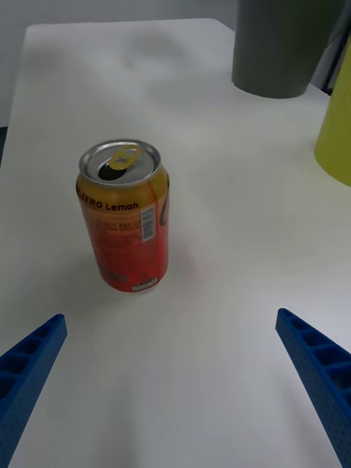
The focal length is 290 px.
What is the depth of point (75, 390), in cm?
20.4
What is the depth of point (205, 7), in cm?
148.6
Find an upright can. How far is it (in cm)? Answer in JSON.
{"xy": [124, 216], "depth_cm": 18.8}
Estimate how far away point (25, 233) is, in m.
0.306
